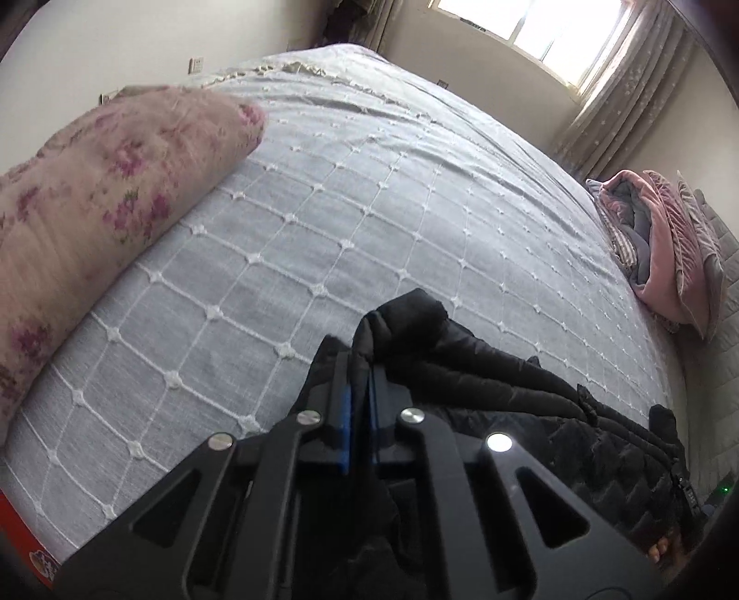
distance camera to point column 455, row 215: 0.394 metres
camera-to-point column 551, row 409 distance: 0.227 metres
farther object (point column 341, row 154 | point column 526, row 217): point column 526, row 217
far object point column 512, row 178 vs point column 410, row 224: point column 512, row 178
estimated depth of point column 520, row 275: 0.373 metres
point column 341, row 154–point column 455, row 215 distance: 0.194 metres
